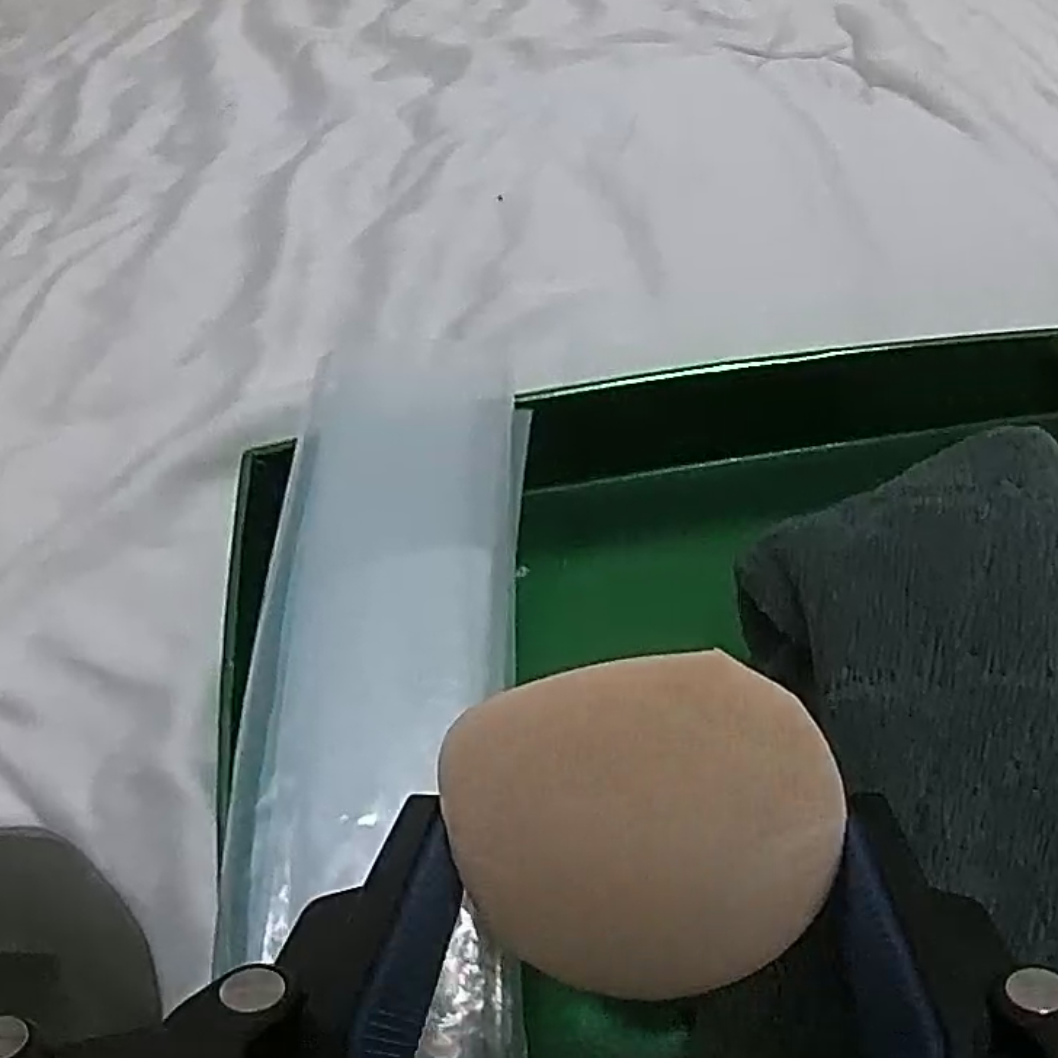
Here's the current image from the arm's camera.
Between the green tray and the white wrinkled bed sheet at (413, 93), what's closest to the camera?
The green tray.
Would a ruler show the beige sponge as wider than 9.7 cm?
Nope.
The dark grey towel at (965, 628) to the green tray at (778, 398), how far?
Around 7.9 cm.
What's the camera depth reading for the beige sponge?
Around 10.3 cm.
What's the camera's distance to the dark grey towel?
Around 12.5 cm.
